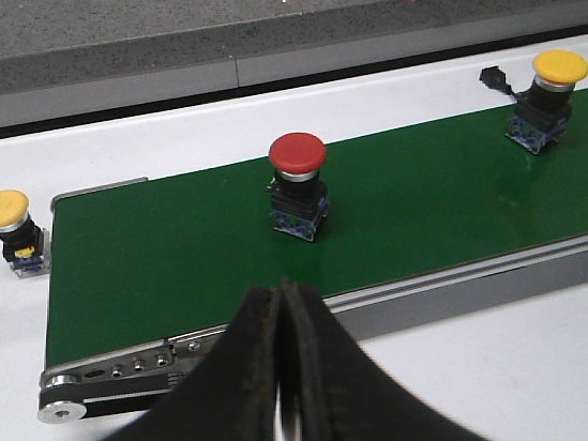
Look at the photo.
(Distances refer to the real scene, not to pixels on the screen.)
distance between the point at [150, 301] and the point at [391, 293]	165 millimeters.
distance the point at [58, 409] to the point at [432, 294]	256 millimeters.
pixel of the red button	[298, 183]
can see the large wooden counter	No.
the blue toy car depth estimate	No blue toy car visible.
